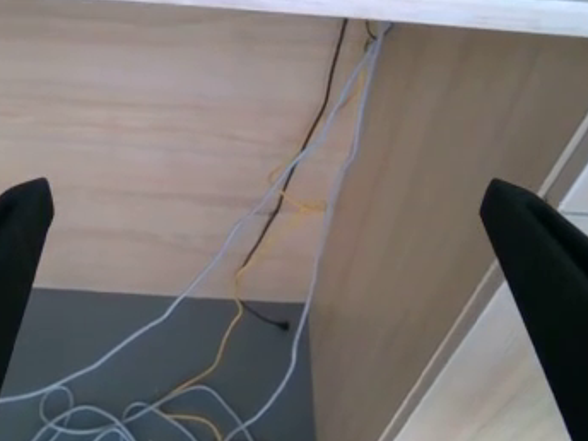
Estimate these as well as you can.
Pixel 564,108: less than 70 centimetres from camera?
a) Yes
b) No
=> a)
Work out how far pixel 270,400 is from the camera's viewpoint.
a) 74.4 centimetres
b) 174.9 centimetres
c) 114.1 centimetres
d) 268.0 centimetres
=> c)
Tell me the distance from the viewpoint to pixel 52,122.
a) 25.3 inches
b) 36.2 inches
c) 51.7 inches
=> b)
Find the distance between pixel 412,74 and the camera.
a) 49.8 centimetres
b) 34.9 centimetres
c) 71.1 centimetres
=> c)
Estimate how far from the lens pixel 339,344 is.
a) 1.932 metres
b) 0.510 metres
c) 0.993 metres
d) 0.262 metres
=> c)
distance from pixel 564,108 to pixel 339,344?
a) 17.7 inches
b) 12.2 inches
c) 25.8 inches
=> c)
